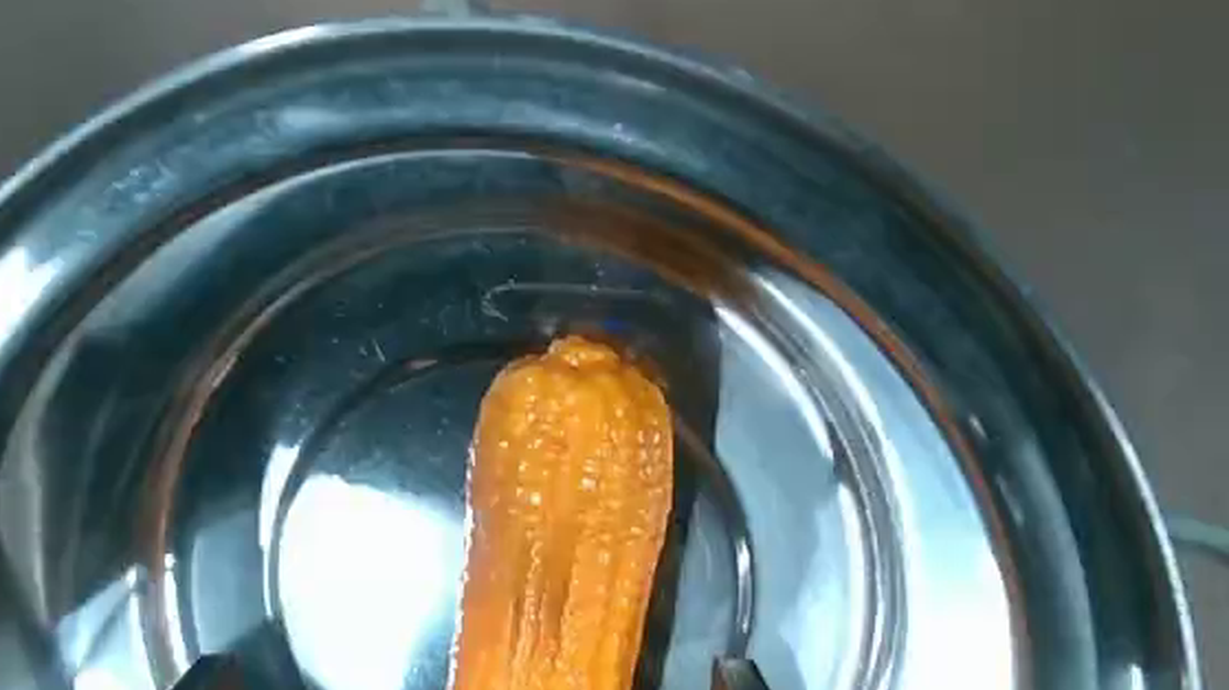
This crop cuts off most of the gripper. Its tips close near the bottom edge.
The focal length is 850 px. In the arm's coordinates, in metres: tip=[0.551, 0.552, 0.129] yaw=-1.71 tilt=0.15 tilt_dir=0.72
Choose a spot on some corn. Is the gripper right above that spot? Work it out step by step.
Corn: at (557, 568)
Going straight down, the gripper lands at: (506, 619)
Error right in the image ≈ 0.011 m
Error up in the image ≈ 0.012 m
Image right, in the arm's axes = (cos(yaw), sin(yaw)) = (cos(-1.71), sin(-1.71)) = (-0.139, -0.990)
Image up, in the arm's axes = (-sin(yaw), cos(yaw)) = (0.990, -0.139)
Move = error right × image right + error up × image up = 0.011 × (-0.139, -0.990) + 0.012 × (0.990, -0.139) = (0.010, -0.013) m
Target = tip + move = (0.551, 0.552) + (0.010, -0.013) = (0.561, 0.539) m
Distance to move = √(0.010² + (-0.013)²) = 0.016 m
Lined up (within 0.02 m)? 0.016 < 0.02, so yes
